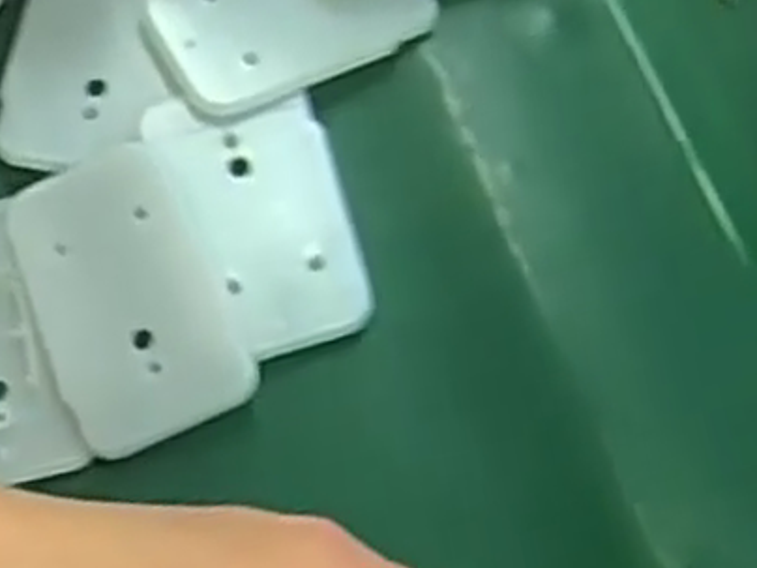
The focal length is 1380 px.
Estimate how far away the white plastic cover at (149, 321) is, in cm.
32.0
